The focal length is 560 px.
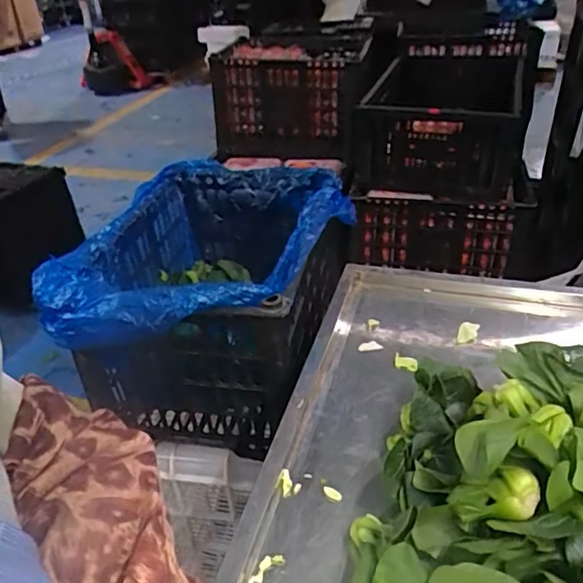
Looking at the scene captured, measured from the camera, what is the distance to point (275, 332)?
0.70 metres

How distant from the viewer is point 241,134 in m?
1.68

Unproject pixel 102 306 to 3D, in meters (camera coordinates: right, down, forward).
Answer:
(-0.235, 0.018, 0.688)

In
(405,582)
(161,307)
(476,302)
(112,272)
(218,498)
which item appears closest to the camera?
(405,582)

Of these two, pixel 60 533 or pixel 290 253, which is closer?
pixel 60 533

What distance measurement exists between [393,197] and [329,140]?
1.214 ft

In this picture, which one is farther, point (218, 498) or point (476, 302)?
point (218, 498)

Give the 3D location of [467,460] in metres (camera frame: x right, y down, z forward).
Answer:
(0.140, 0.134, 0.443)

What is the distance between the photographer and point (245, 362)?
753 mm

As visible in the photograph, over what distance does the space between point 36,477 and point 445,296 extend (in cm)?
60.4

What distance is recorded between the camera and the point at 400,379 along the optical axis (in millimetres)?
631

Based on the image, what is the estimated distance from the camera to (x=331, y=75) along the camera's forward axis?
1.46 meters

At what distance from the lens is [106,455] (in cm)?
34.3

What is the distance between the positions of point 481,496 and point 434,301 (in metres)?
0.38

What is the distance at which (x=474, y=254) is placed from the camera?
147.3cm

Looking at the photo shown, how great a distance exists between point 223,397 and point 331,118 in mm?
1045

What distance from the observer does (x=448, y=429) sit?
0.53 m

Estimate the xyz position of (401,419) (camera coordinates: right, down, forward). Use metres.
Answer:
(0.114, 0.133, 0.578)

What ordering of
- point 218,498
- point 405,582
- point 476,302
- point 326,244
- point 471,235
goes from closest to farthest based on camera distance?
point 405,582
point 476,302
point 218,498
point 326,244
point 471,235

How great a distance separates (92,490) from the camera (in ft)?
1.00

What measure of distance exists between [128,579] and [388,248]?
4.437 feet

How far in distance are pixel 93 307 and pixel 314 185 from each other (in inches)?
19.08
